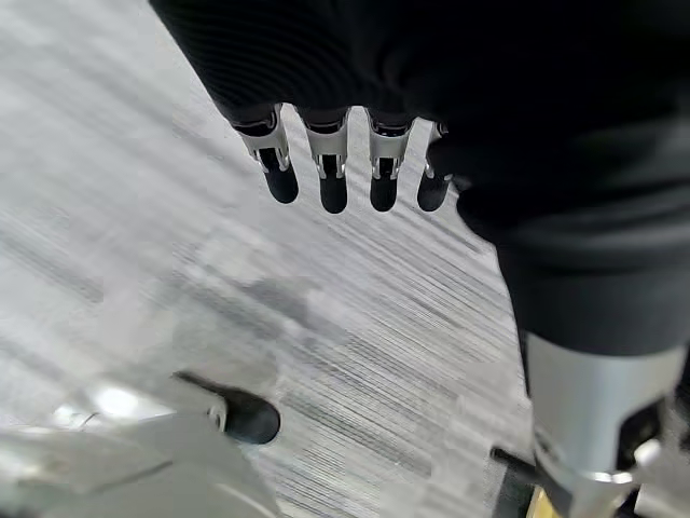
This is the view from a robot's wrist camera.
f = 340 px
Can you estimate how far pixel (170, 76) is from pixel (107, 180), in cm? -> I get 21.4 centimeters.
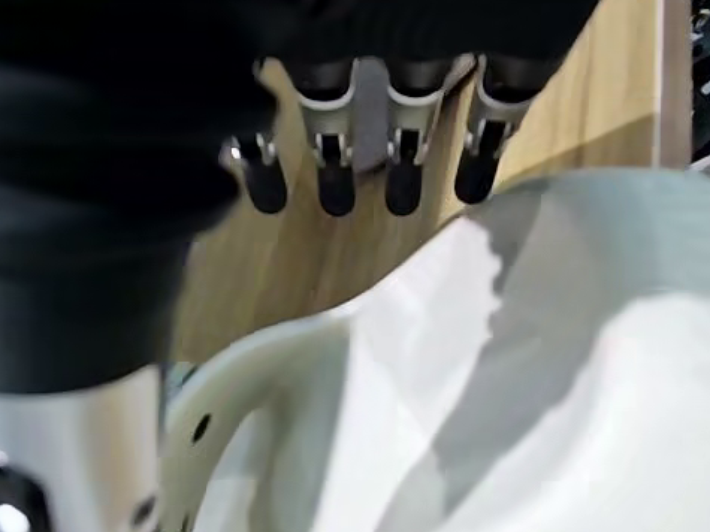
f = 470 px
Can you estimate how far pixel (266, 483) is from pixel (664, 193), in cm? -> I get 14.1 centimeters.
